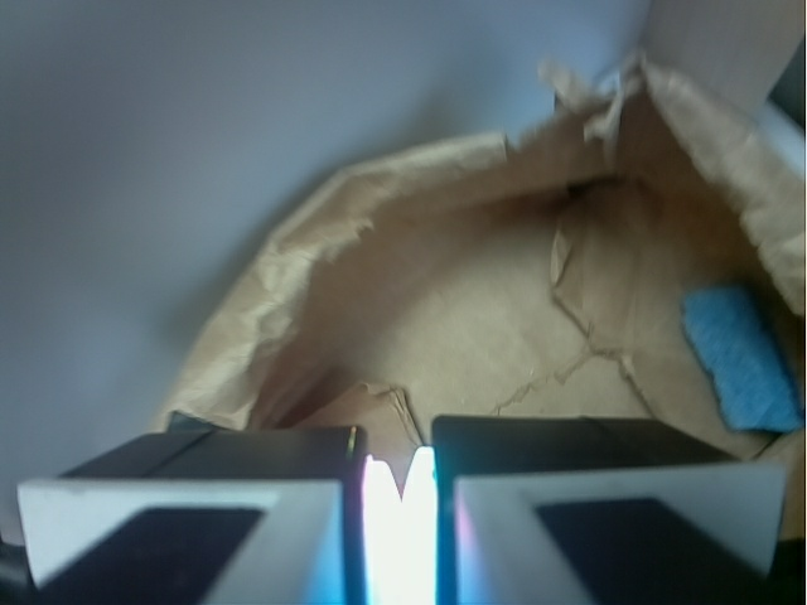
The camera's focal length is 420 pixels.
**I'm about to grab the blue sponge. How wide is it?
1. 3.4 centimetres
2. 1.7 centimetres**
1

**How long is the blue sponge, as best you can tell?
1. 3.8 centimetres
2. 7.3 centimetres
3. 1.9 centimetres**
2

